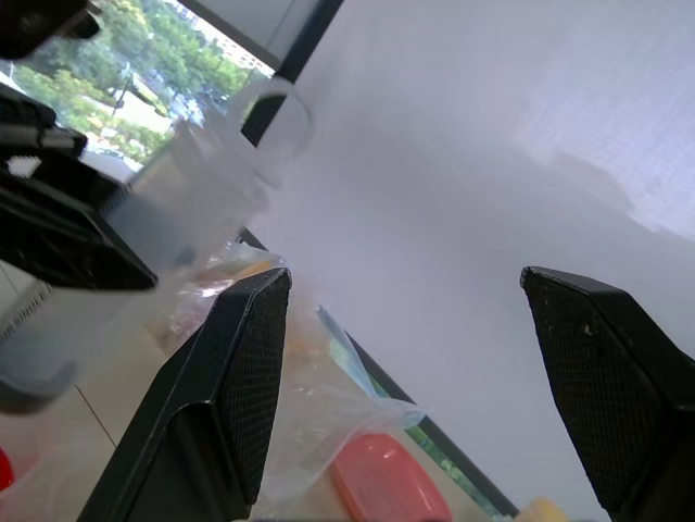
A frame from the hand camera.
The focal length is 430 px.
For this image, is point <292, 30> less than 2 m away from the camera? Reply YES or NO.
YES

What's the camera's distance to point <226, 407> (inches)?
About 2.4 in

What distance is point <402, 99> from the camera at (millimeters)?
About 785 mm

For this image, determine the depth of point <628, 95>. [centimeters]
About 60.4 cm

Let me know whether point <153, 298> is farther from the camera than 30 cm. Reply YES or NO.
NO

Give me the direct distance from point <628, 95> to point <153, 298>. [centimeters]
About 69.6 cm

